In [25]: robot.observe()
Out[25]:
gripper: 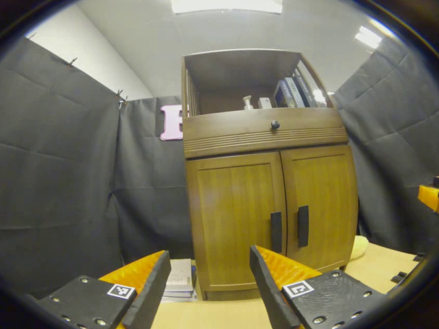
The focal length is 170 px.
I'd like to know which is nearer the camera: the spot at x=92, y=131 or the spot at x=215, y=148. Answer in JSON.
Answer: {"result": "spot at x=215, y=148"}
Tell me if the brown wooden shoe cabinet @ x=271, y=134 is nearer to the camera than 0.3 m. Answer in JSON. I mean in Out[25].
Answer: {"result": false}
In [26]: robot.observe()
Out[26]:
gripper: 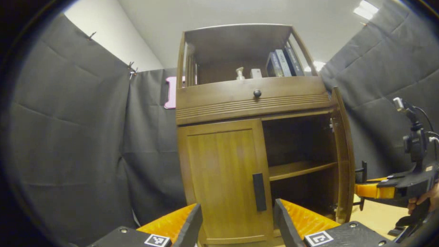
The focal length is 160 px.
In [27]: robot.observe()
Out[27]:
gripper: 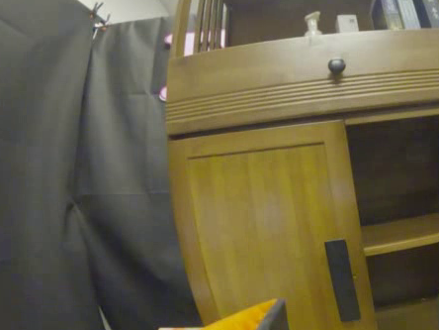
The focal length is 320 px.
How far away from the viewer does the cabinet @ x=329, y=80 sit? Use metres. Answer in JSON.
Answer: {"result_m": 0.434}
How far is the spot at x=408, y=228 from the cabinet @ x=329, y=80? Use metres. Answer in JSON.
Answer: {"result_m": 0.332}
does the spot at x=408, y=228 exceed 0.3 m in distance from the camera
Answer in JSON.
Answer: {"result": true}
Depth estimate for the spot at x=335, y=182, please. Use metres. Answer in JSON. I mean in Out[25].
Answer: {"result_m": 0.394}
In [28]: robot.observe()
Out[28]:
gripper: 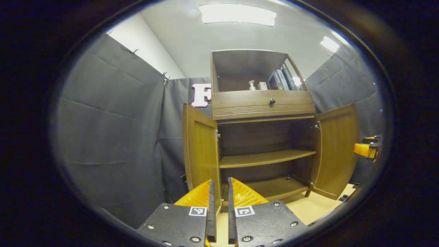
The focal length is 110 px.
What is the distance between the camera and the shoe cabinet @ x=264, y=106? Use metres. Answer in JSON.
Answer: {"result_m": 0.450}
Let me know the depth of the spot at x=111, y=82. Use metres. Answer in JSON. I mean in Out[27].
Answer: {"result_m": 1.144}
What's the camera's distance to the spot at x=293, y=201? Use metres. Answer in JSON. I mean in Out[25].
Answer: {"result_m": 0.403}
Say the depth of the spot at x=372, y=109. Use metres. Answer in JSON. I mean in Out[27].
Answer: {"result_m": 0.419}
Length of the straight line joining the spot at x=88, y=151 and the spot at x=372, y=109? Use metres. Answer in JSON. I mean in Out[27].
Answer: {"result_m": 0.970}
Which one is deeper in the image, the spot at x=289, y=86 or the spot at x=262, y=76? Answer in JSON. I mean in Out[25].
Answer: {"result": "spot at x=262, y=76"}
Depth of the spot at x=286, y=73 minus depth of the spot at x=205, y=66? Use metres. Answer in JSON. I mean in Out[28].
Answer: {"result_m": -1.780}
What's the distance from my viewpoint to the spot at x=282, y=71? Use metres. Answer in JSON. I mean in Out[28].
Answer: {"result_m": 0.651}
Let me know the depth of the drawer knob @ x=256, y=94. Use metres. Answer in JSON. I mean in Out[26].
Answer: {"result_m": 0.474}
